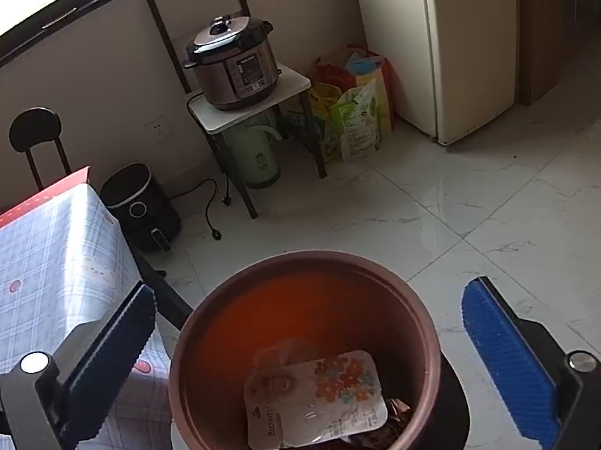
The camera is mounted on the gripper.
Question: Using the brown round trash bin @ (340, 302) as the anchor, say whether the pressure cooker @ (231, 59) is right or left of it in the image. Answer in JSON.
Answer: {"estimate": "left"}

Question: quick one: in the image, would the pressure cooker @ (231, 59) go down or up to get to the brown round trash bin @ (340, 302)? Answer in JSON.
Answer: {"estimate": "down"}

Question: Would a robot that picked up the brown round trash bin @ (340, 302) and carried it to the fridge @ (439, 5) need to move it farther from the camera or closer to the camera? Answer in JSON.
Answer: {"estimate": "farther"}

Question: Based on the image, is the pressure cooker @ (231, 59) less than 20 inches across? Answer in JSON.
Answer: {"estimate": true}

Question: where is the fridge @ (439, 5) relative to the pressure cooker @ (231, 59) in camera left/right, up/down, forward/back terms? (Unit: inches) Positive means right and up and forward. Answer in JSON.
Answer: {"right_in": 25.7, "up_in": 7.7, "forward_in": -0.3}

